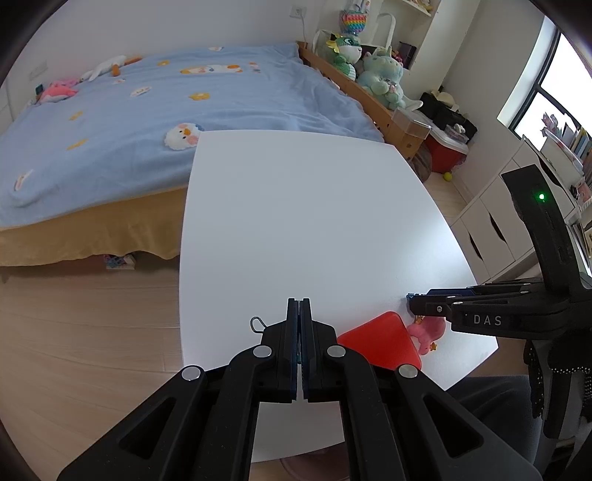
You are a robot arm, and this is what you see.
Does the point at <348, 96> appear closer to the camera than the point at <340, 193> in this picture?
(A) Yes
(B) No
B
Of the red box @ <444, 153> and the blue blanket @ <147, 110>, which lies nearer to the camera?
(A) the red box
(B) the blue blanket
B
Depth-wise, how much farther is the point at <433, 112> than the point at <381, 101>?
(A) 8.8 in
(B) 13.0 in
A
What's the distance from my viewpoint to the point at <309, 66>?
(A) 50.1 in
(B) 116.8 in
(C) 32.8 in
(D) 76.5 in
C
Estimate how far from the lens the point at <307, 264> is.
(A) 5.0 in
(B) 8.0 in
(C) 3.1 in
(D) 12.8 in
B
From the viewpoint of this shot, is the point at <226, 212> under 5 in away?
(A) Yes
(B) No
B
